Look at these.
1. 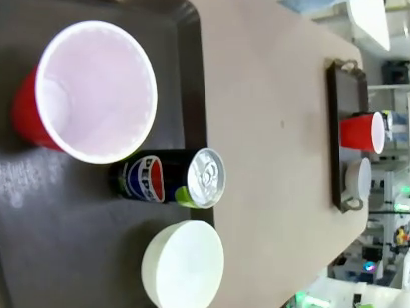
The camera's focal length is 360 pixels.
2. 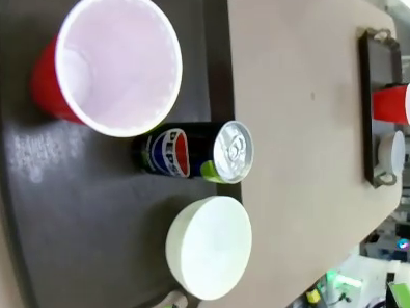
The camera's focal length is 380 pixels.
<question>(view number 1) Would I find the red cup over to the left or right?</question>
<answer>right</answer>
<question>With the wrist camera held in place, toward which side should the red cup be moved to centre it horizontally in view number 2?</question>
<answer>left</answer>
